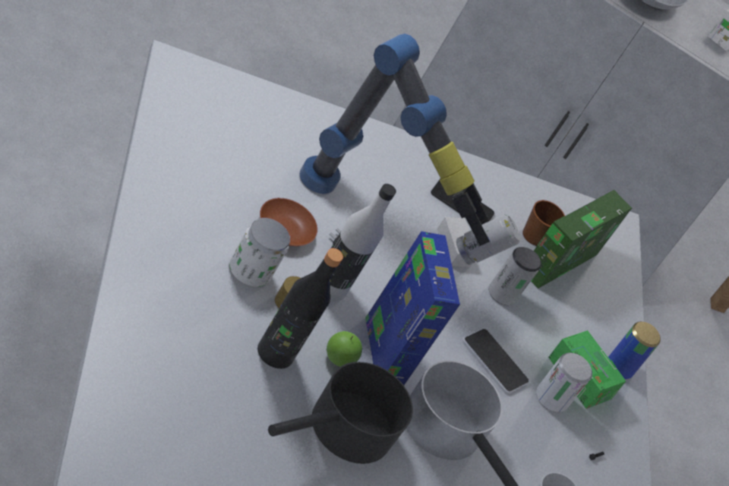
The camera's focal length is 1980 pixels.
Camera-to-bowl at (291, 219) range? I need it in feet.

Approximately 13.2 ft

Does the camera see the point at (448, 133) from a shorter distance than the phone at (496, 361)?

No

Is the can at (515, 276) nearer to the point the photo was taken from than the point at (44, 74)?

Yes

